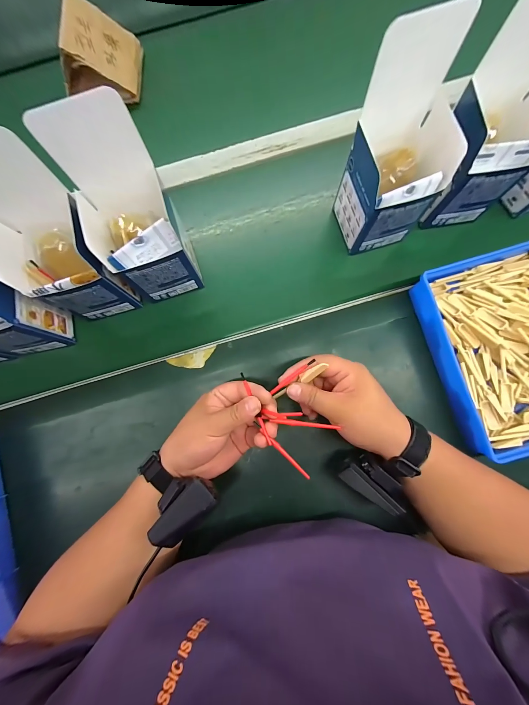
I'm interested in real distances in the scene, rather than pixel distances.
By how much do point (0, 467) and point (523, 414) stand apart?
0.656 metres

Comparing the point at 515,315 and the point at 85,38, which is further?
the point at 85,38

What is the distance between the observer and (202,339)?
44.2cm

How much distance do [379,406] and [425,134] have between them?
12.13 inches

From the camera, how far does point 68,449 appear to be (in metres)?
0.323

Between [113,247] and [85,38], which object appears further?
[85,38]

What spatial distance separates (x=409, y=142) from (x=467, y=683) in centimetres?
46.9

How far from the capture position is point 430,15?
0.220 metres

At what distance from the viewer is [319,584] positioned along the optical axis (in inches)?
7.94

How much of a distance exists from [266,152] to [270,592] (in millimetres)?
544

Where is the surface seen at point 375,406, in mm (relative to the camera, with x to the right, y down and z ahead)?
(111, 56, 253)

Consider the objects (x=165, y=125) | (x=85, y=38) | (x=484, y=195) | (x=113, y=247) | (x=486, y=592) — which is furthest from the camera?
(x=165, y=125)

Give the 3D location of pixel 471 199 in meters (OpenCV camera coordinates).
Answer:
(0.257, -0.187, 0.330)

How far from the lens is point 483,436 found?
285 mm

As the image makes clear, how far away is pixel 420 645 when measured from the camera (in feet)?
0.500

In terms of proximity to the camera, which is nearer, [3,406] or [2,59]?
[3,406]

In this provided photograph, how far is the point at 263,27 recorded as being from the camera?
1.608 feet

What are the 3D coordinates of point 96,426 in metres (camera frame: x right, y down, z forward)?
(-0.227, 0.102, 0.330)

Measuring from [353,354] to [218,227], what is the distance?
0.271 m

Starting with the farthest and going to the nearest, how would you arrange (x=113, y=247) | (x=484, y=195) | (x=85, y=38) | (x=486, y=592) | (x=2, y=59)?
(x=2, y=59) > (x=85, y=38) > (x=484, y=195) > (x=113, y=247) > (x=486, y=592)

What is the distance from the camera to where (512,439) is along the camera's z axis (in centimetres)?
29.6

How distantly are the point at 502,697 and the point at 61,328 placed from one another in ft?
1.630

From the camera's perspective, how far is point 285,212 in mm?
388
